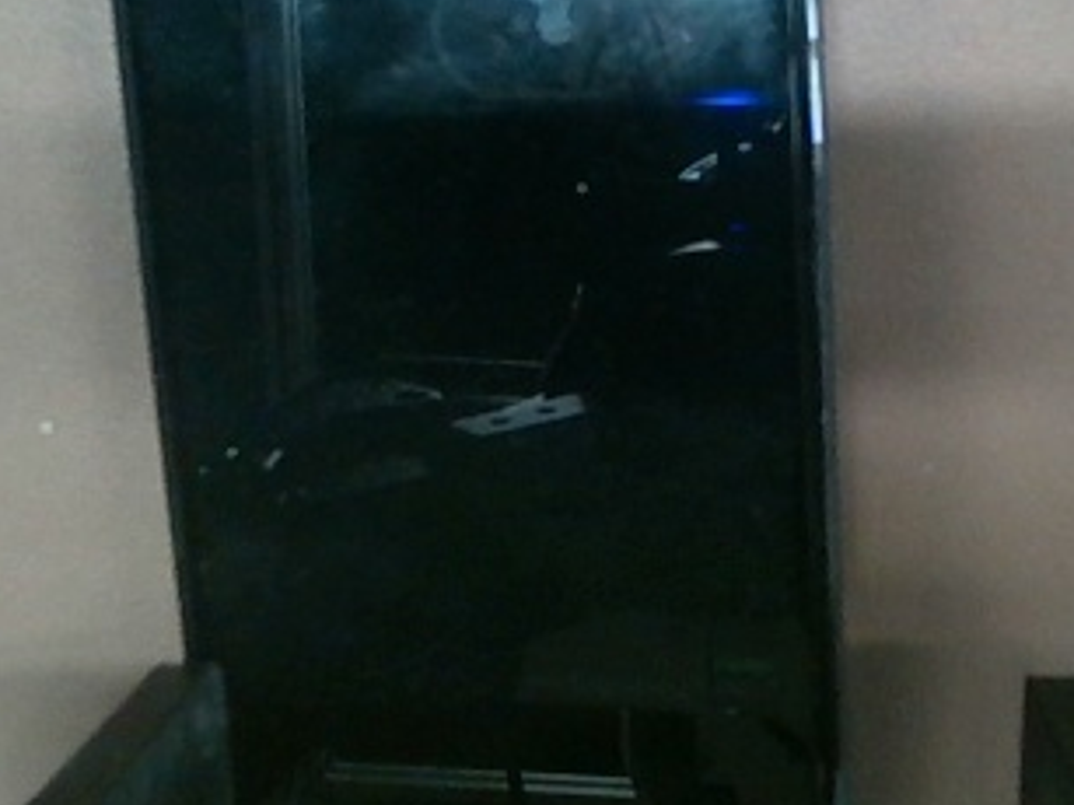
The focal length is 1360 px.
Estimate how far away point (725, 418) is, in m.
0.140
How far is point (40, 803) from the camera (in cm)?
12.0
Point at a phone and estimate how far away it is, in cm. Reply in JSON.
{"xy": [474, 54], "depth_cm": 13.4}
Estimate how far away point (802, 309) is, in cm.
13.8
